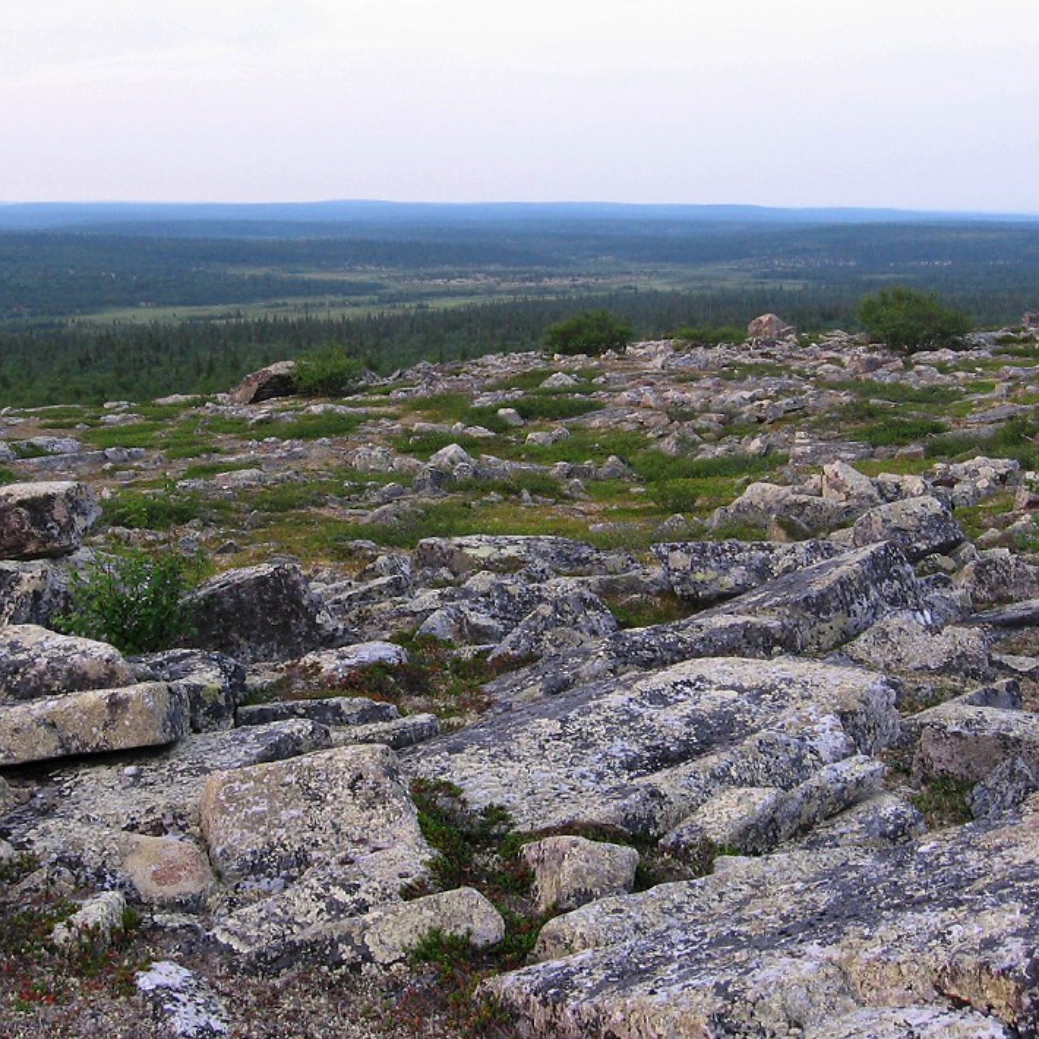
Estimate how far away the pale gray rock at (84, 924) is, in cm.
567.2
